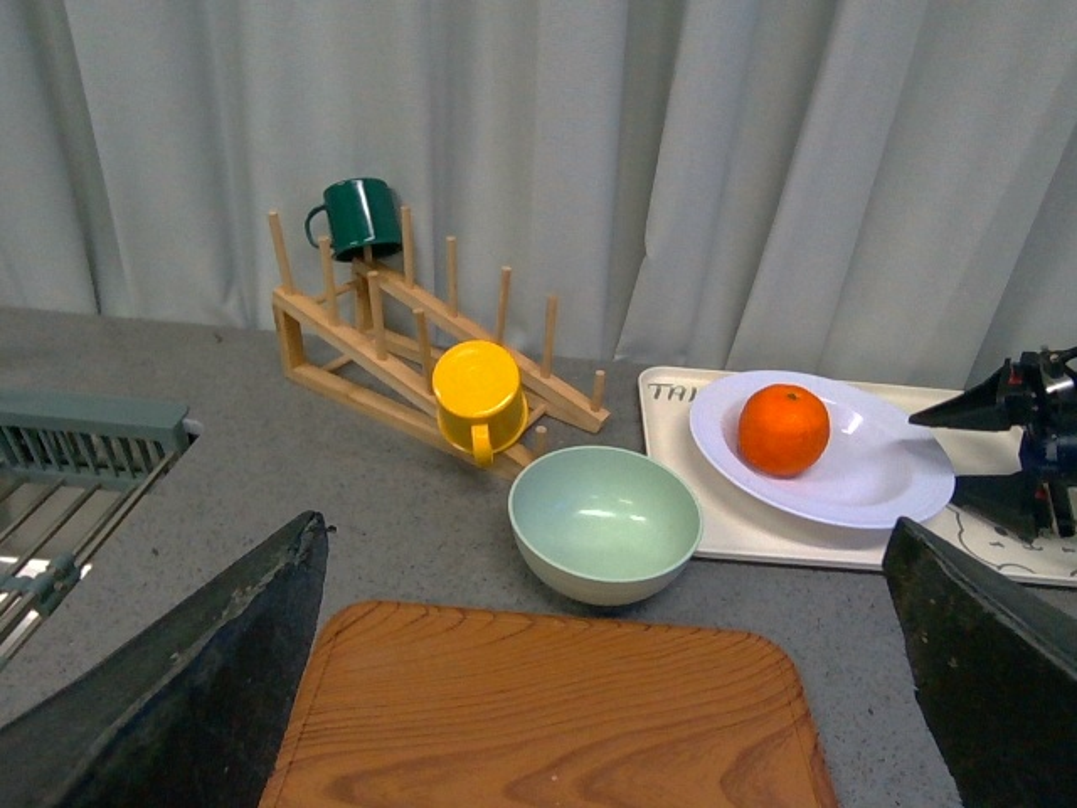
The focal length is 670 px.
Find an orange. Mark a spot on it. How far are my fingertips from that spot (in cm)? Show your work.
Where the fingertips would meet: at (606, 536), depth: about 10.2 cm
Orange: at (783, 428), depth: about 55.8 cm
Forward = object depth - fingertip depth = 55.8 - 10.2 = 45.6 cm
Right of the fingertips: about 19.4 cm
Down from the fingertips: about -0.6 cm
Total distance = sqrt(forward^2 + right^2 + down^2) = sqrt(45.6^2 + 19.4^2 + (-0.6)^2) = 49.6 cm
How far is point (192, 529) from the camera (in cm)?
51.6
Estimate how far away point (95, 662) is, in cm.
41.4
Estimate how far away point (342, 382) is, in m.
0.674
